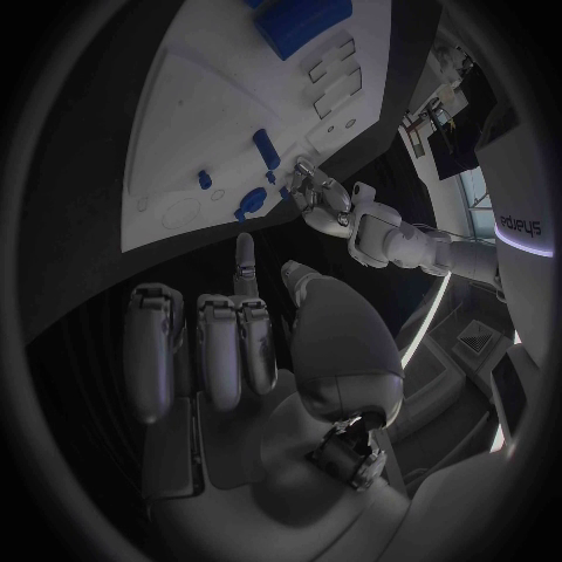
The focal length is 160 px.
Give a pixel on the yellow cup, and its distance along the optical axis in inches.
Can't see any yellow cup
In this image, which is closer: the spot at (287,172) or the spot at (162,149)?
spot at (162,149)
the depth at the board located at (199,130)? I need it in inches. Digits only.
4.0
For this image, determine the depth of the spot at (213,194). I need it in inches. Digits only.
8.6
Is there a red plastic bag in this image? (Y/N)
N
